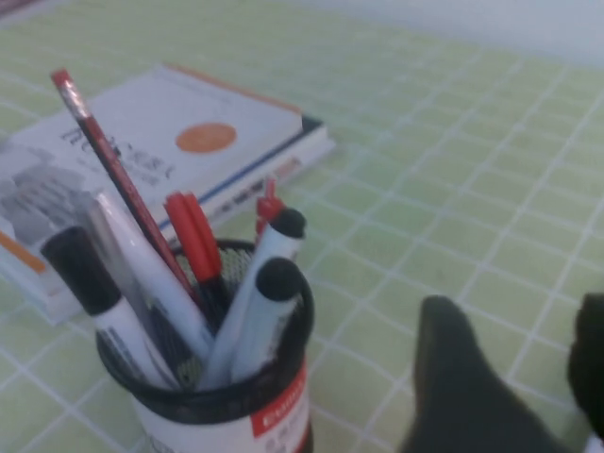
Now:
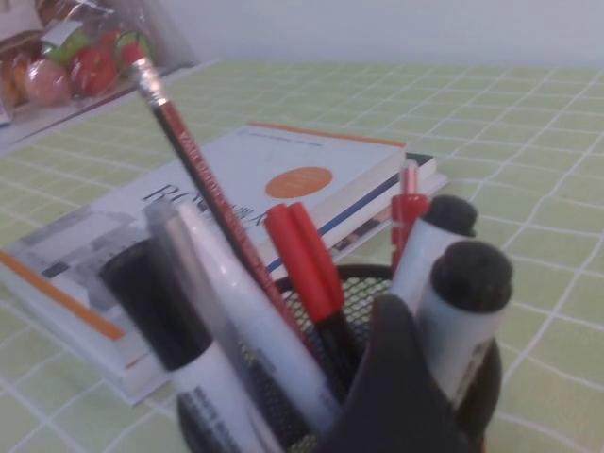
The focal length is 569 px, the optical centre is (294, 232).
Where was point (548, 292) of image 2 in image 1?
[389, 251]
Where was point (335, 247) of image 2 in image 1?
[233, 199]
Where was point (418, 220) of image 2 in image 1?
[268, 223]
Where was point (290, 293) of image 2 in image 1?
[181, 256]
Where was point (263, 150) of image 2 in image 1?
[177, 99]
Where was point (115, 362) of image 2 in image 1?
[39, 288]
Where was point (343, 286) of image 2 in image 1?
[221, 254]
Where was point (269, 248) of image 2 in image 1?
hidden
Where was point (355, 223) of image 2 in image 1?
[252, 179]
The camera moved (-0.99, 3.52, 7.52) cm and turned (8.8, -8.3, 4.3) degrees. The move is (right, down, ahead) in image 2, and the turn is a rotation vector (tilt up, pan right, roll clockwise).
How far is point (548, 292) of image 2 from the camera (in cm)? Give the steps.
In image 1: (389, 251)
Lens distortion: small
Without the rotation = (389, 251) rotated by (-8.8, 8.3, -4.3) degrees = (484, 331)
Shift in x = 484 - 548 = -64 px
Pixels from centre = 484 - 294 = 190 px
Depth = (focal length * move right - pixels from centre * move ahead) / shift = (569 * (-0.99) - 190 * 7.52) / (-64) = (-563.31 - 1428.8) / (-64) = -1992.11 / (-64) = 31.1 cm
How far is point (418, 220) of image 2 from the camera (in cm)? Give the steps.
In image 1: (268, 223)
Lens distortion: small
Without the rotation = (268, 223) rotated by (-8.8, 8.3, -4.3) degrees = (354, 310)
Shift in y = 310 - 220 = 90 px
Pixels from centre = 310 - 232 = 78 px
Depth = (focal length * move down - pixels from centre * move ahead) / shift = (569 * 3.52 - 78 * 7.52) / 90 = (2002.88 - 586.56) / 90 = 1416.32 / 90 = 15.7 cm
